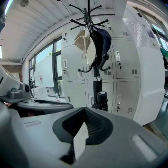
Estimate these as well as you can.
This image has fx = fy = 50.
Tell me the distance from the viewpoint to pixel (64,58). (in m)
0.546 m.
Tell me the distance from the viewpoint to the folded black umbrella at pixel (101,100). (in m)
0.189 m.
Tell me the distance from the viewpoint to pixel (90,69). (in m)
0.285 m.
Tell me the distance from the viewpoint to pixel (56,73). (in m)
1.454 m.
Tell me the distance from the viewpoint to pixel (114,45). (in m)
0.371 m.
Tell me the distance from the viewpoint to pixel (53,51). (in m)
1.341 m.
